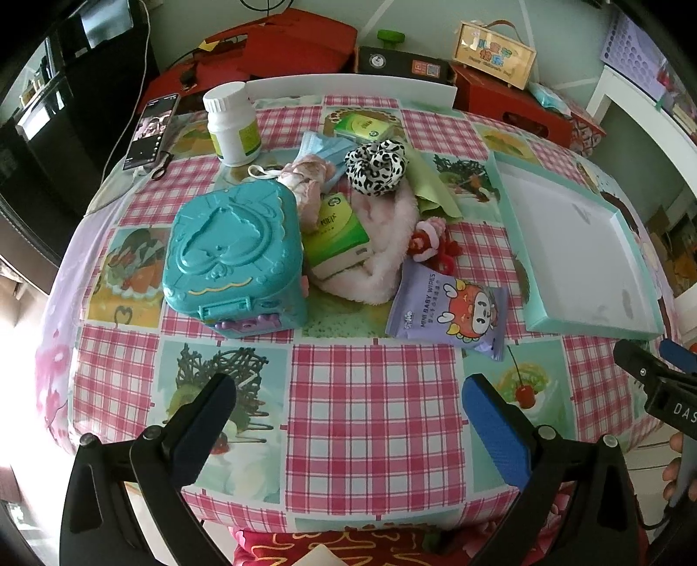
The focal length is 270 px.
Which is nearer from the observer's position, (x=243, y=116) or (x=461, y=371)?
(x=461, y=371)

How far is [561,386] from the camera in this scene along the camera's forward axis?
169 millimetres

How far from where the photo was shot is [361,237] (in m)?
0.179

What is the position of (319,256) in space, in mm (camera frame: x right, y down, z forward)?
(-19, -29, 181)

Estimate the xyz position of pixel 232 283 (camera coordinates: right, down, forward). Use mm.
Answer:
(-53, -8, 116)

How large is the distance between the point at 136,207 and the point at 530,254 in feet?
1.502

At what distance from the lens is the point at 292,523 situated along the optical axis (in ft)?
0.423

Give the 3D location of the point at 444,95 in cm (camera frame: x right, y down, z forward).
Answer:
(18.5, -38.8, 37.3)

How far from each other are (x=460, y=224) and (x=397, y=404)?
17.8 centimetres

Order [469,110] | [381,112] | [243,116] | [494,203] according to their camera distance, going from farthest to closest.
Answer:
[469,110] → [381,112] → [494,203] → [243,116]

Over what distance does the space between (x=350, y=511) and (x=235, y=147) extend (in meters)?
0.353

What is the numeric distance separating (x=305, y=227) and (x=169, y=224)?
177mm

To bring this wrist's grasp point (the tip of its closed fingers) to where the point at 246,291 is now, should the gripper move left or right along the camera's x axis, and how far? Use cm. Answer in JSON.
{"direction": "left", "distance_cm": 4.6}

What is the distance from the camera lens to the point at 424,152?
291 mm

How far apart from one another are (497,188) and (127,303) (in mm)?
405

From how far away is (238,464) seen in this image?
147 millimetres

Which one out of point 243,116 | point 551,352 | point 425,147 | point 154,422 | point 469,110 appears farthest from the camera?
point 469,110

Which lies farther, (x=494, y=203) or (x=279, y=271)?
(x=494, y=203)

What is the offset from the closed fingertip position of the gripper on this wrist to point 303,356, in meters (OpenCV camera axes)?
(-0.031, 0.006, 0.056)

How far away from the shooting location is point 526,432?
2.44 inches

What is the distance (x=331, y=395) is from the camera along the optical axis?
0.568ft

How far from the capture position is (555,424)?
154mm

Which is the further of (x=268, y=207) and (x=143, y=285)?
(x=143, y=285)

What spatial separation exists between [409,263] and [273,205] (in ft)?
0.348

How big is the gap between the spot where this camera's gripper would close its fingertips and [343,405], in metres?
0.054

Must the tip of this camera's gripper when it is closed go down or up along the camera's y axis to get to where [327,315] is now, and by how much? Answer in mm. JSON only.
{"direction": "up", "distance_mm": 23}

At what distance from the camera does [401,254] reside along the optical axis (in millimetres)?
184
